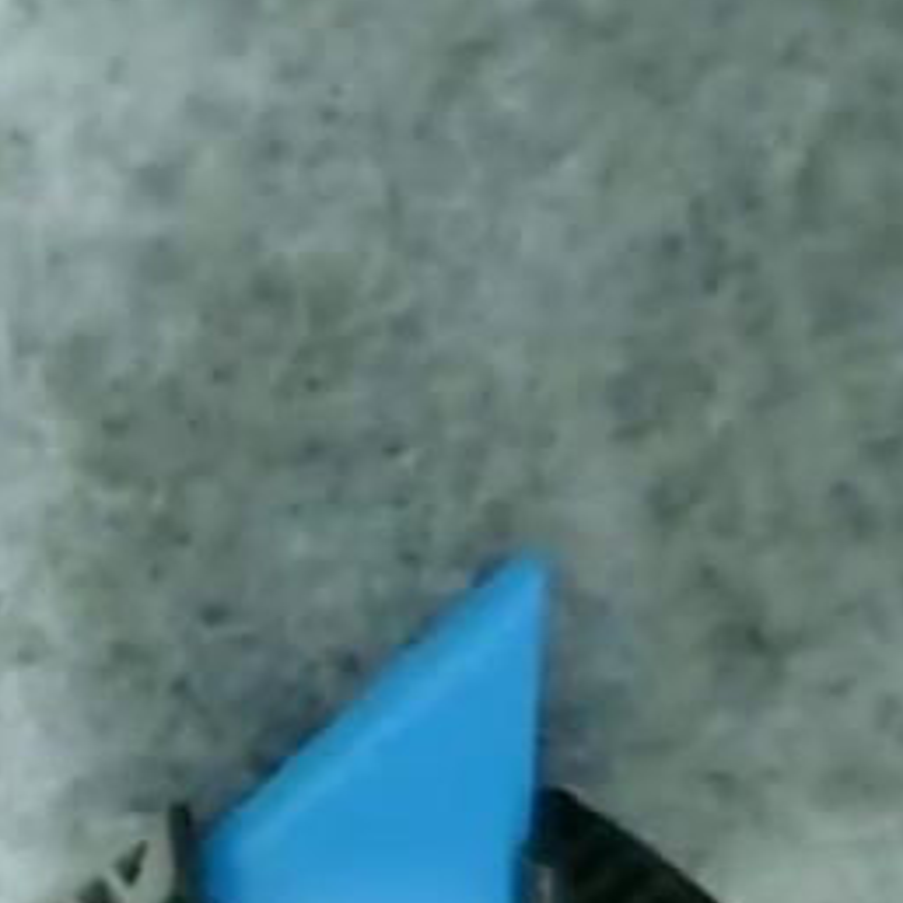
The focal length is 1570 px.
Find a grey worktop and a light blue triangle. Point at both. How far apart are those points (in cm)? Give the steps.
Grey worktop: at (866, 225), depth ~ 11.2 cm
Light blue triangle: at (418, 859), depth ~ 11.7 cm
Difference in the image plane ~ 5.5 cm
Depth difference = 11.7 - 11.2 = 0.5 cm
Straight-line distance = sqrt(difference in the image plane**2 + depth difference**2) = sqrt(5.5**2 + 0.5**2) = 5.5 cm
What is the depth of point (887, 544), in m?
0.12
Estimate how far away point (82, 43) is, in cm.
10.7
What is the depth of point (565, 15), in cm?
10.8
